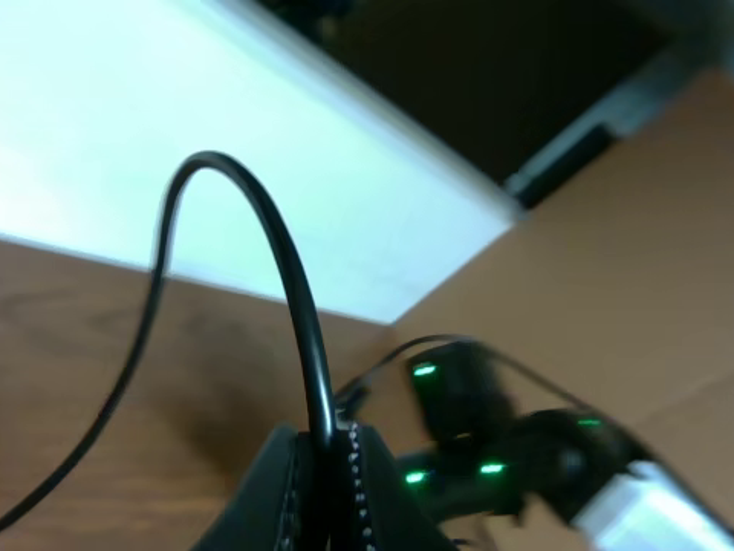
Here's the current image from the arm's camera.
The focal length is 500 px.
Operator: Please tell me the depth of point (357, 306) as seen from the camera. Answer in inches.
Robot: Approximately 41.3 inches.
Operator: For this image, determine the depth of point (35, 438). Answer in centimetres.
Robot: Estimated at 45.2 centimetres.
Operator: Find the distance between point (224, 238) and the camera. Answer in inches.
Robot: Point (224, 238) sits about 28.4 inches away.
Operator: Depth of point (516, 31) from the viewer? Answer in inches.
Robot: Looks like 32.9 inches.
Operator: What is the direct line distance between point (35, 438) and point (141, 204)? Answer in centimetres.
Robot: It's about 29.7 centimetres.
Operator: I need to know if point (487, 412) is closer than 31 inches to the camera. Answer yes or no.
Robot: yes
